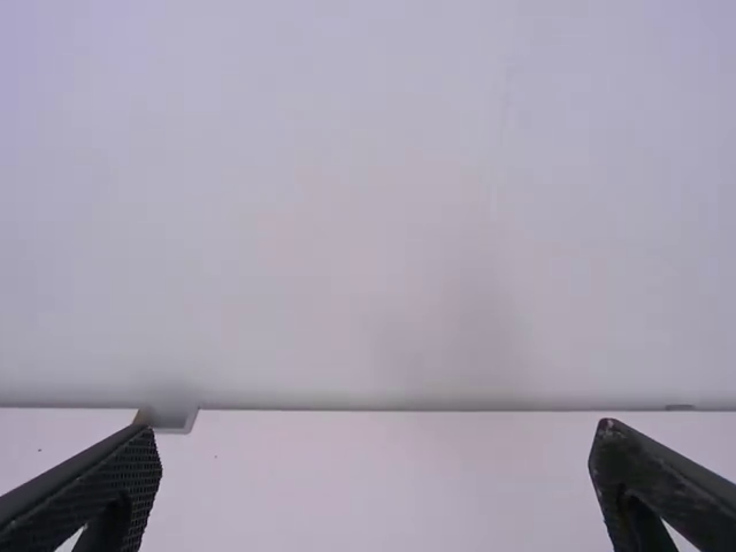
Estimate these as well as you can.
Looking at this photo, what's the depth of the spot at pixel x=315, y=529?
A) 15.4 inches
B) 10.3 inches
A)
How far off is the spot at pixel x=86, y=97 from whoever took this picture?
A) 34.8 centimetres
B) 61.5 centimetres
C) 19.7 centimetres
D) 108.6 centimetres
A)
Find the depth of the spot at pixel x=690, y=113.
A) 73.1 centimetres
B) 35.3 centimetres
B)
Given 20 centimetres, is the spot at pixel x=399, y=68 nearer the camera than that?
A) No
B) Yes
A)
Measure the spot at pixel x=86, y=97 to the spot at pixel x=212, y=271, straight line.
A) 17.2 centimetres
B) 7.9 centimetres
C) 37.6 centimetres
A)
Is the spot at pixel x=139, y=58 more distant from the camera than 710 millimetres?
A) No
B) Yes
A)
